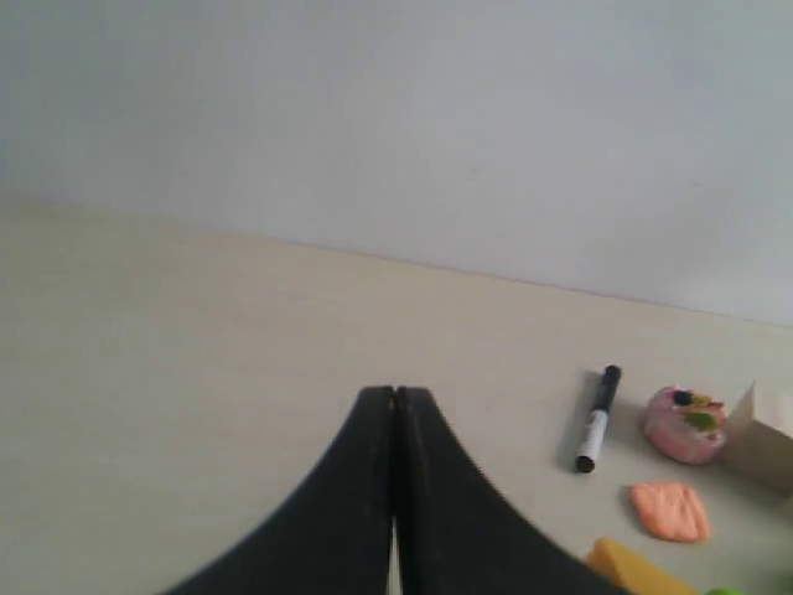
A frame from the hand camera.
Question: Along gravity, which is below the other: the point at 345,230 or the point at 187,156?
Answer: point at 345,230

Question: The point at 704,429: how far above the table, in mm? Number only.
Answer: 41

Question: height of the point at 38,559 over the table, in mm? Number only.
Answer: 0

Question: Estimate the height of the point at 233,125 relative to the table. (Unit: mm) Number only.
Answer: 126

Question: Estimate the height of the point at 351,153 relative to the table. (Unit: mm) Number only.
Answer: 119

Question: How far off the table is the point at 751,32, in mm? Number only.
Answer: 311

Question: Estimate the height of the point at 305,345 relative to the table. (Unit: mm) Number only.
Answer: 0

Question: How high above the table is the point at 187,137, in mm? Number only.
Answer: 103

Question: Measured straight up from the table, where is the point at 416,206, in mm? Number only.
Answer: 72

